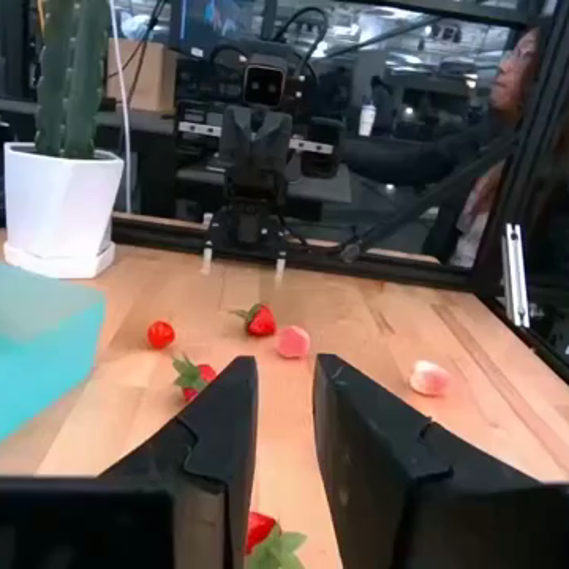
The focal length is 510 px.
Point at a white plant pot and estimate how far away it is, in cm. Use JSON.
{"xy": [62, 190], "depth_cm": 55.8}
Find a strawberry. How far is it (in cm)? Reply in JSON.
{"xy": [258, 316], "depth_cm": 53.4}
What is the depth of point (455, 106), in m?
3.441
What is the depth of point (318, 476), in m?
0.354
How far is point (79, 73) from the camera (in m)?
0.555
